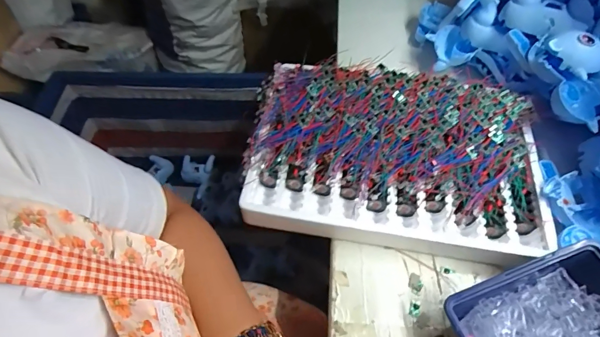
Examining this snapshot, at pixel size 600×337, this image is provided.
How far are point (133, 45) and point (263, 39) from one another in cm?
41.3

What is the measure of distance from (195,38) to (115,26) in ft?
1.063

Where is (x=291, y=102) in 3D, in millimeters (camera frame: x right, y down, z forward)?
(-11, -87, 477)

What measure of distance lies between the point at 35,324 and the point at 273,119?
34.1 centimetres

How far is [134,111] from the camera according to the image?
1101mm

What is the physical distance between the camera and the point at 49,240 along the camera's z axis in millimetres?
192

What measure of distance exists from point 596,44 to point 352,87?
0.291 m

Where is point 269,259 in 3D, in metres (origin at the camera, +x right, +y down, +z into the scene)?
(-0.099, 0.291, 1.166)

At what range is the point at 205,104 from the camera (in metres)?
1.078

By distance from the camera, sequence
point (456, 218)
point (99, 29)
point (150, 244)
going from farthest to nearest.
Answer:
point (99, 29), point (456, 218), point (150, 244)

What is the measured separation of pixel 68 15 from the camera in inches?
52.11

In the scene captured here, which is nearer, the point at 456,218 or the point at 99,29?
the point at 456,218

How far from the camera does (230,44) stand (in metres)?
1.159

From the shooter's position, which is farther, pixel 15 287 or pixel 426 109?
pixel 426 109

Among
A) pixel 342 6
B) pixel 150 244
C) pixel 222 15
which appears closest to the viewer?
pixel 150 244

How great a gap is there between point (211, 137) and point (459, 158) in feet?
2.974

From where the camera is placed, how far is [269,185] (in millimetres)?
459

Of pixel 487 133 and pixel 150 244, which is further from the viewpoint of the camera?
pixel 487 133

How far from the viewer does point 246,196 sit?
42.2cm

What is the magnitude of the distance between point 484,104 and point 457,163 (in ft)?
0.321

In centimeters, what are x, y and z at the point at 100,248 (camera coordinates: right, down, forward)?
(-12.0, 4.8, 21.9)

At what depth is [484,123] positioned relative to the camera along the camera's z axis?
0.453 metres

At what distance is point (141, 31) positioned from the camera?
3.856ft
